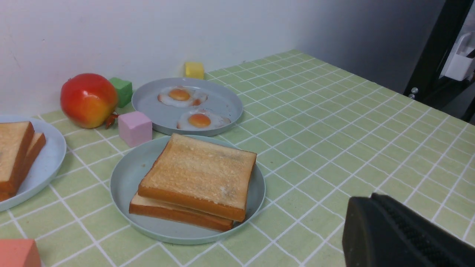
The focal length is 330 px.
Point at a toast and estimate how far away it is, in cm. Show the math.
Position in the image: (197, 178)
Edge pixels: (153, 164), (248, 187)
Apparent size = √((248 − 153)² + (187 − 164)²) = 98 px
True size ≈ 10.9 cm
Distance from the camera = focal length × true size ÷ apparent size = 330 × 10.9 ÷ 98 = 36.7 cm
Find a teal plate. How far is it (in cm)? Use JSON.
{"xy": [167, 231], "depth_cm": 35.9}
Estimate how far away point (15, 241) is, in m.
0.286
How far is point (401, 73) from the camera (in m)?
1.835
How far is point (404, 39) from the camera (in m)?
1.626
